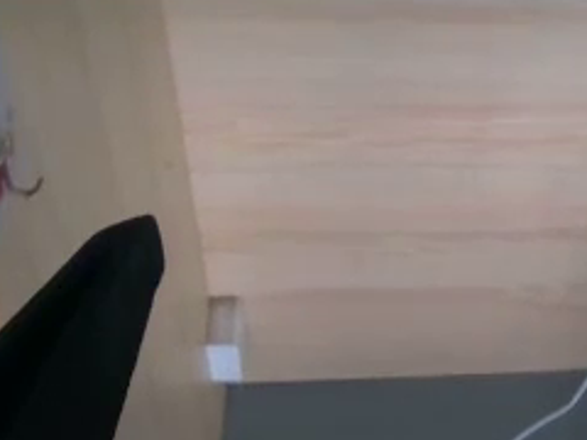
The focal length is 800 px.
Do you think point column 91, row 140 or point column 429, row 287 is closer to the camera? -> Point column 91, row 140
Which of these two is further from the camera: point column 563, row 59, point column 199, row 404? -> Point column 199, row 404
Depth of point column 483, row 211 from the viewer in mm? -> 977 mm
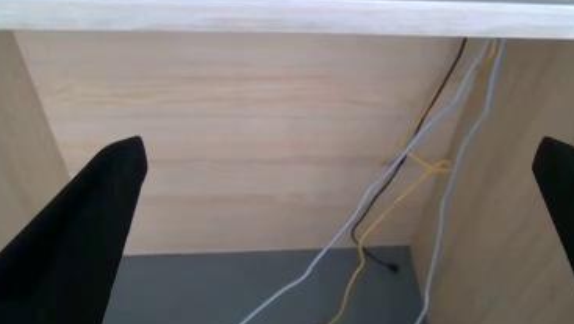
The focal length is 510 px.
Which of these two is further from the camera: point column 390, row 126, point column 559, row 273? -> Point column 390, row 126
Depth of point column 355, row 115 from the viewer in mm? -> 923 mm
